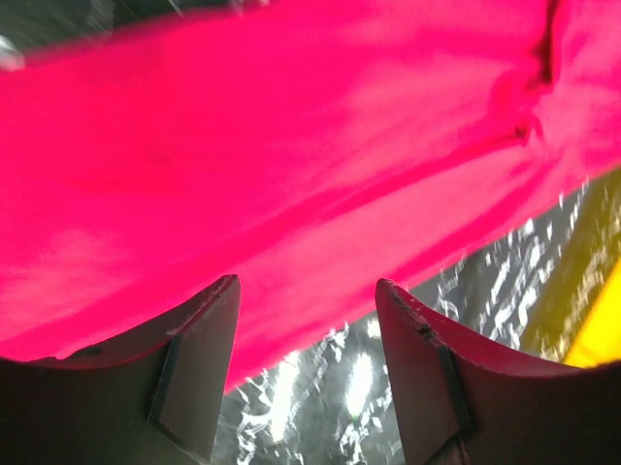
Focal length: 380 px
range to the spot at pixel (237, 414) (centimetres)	28.0
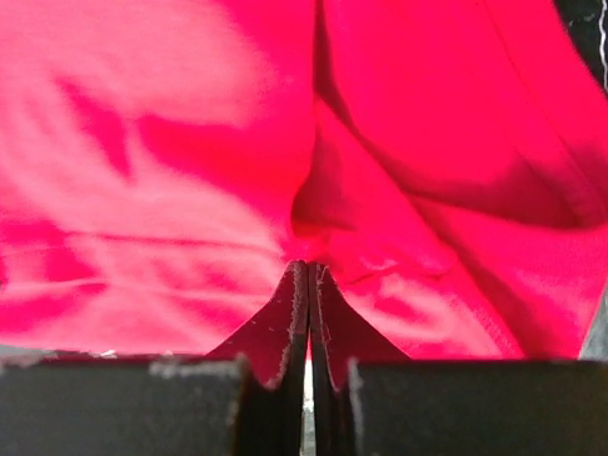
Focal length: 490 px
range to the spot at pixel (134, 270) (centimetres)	19.7
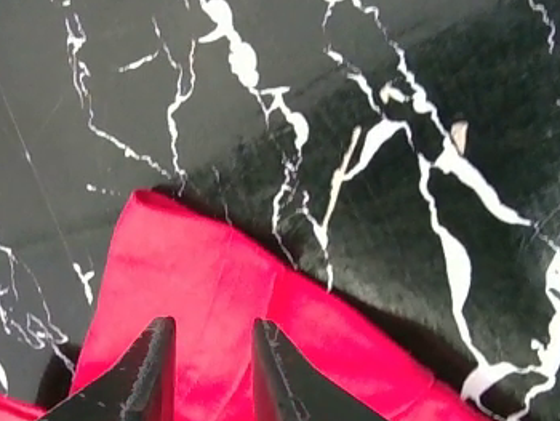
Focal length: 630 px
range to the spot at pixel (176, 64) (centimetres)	20.0
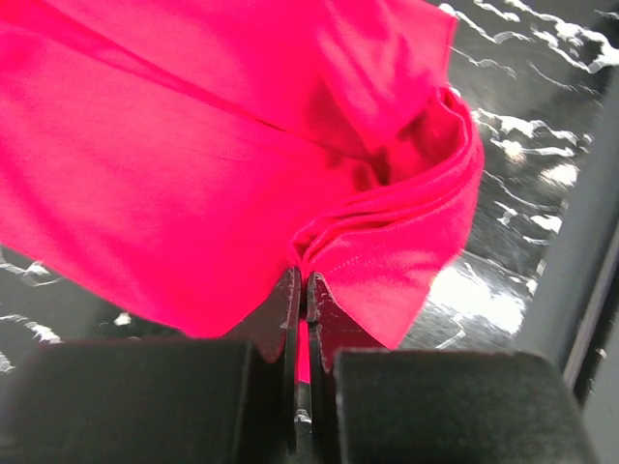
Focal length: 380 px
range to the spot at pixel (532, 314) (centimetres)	19.8
